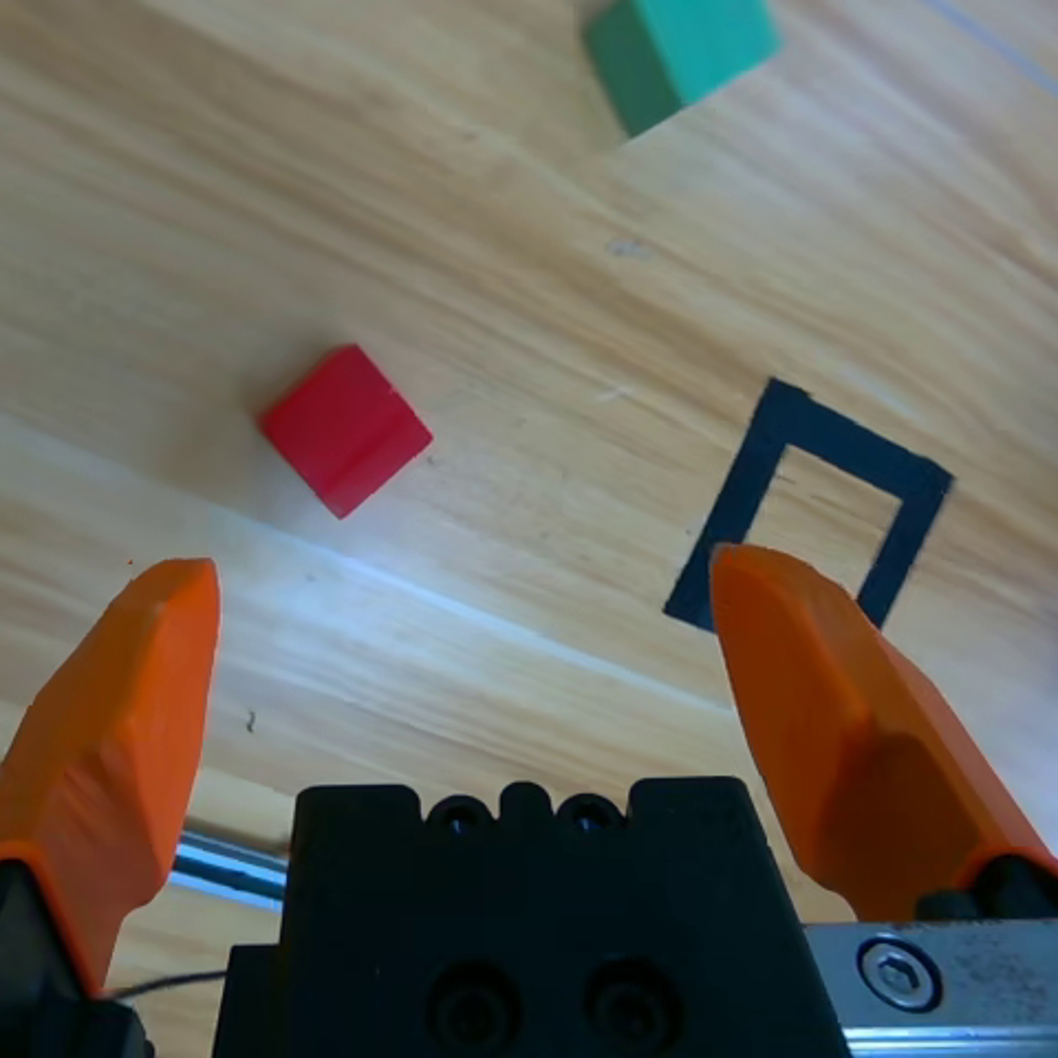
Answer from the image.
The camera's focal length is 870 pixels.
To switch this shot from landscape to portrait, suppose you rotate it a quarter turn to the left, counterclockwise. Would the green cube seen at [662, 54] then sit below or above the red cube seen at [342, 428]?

above

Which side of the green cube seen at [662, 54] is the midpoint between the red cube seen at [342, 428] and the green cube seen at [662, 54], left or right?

left

